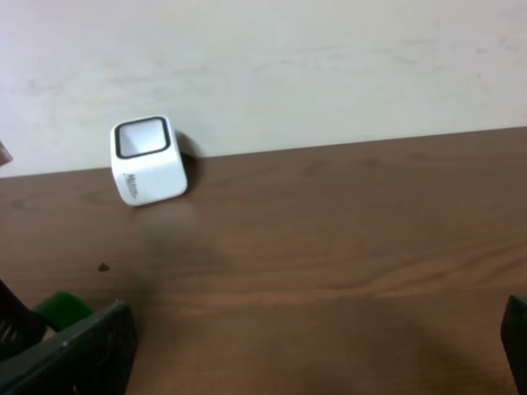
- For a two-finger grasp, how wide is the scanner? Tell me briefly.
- Around 8.5 cm, I'd say.
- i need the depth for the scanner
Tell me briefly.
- Estimated at 46.8 cm.
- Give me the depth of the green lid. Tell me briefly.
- Somewhere near 25.4 cm.
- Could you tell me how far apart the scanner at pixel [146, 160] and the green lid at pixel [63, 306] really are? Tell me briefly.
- About 25.2 cm, straight-line.
